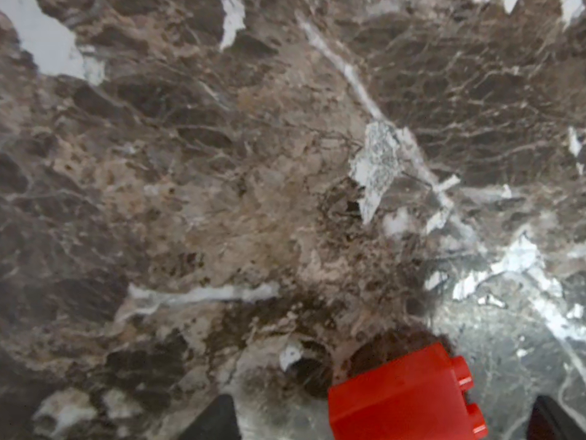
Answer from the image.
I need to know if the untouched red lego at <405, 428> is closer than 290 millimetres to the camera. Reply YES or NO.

YES

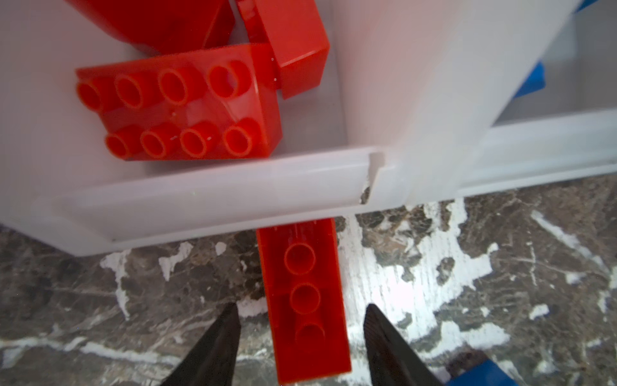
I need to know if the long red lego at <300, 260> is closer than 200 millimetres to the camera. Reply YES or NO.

YES

